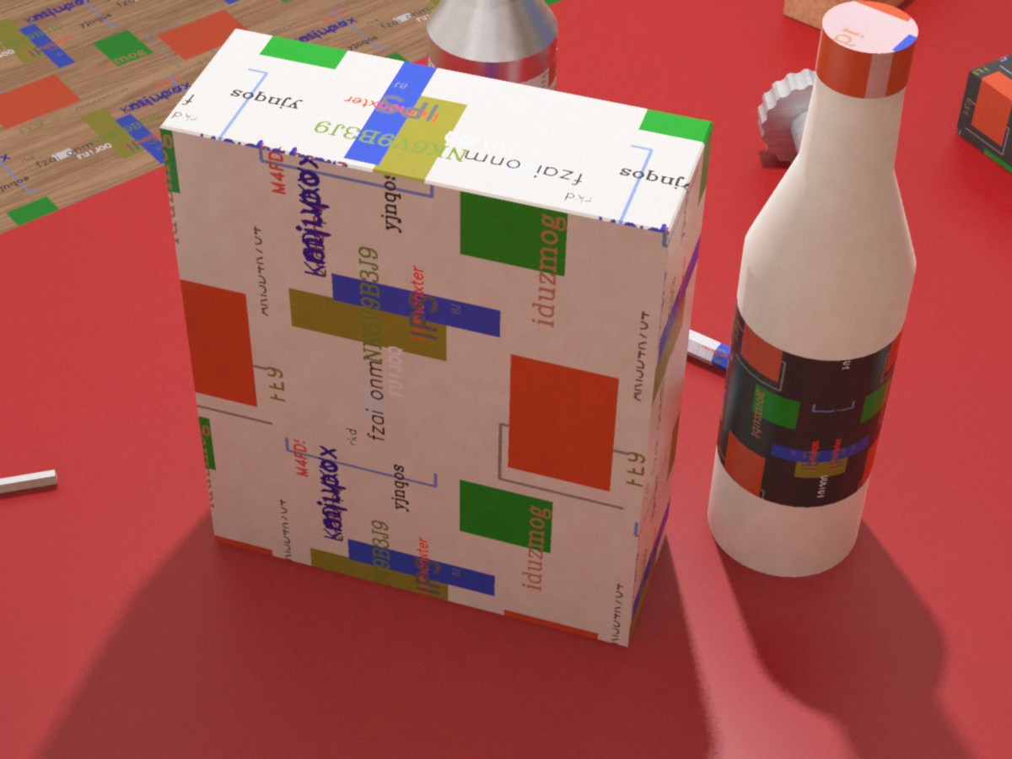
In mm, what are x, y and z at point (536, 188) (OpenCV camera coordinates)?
(9, -59, 576)

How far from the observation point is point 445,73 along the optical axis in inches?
24.40

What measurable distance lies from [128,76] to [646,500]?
162.9cm

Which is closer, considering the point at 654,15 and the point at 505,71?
the point at 505,71

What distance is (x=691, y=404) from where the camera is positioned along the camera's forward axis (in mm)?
795

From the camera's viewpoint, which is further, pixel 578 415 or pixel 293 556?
pixel 293 556

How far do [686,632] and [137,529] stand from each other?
0.220m

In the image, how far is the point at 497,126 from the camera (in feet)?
1.965

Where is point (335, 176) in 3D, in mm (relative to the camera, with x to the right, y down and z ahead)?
(-54, -64, 587)

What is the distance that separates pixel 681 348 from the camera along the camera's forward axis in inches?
25.81

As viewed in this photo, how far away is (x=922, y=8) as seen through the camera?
1.025m

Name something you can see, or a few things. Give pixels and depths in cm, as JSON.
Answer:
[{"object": "box", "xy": [437, 324], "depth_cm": 61.7}]

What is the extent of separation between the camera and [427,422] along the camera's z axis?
2.131ft

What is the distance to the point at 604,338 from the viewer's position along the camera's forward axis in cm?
59.8

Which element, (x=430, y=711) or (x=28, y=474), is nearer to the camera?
(x=430, y=711)

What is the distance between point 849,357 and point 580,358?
10.2 cm

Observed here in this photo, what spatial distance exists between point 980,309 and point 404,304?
0.336 m

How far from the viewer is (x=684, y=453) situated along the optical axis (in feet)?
2.537
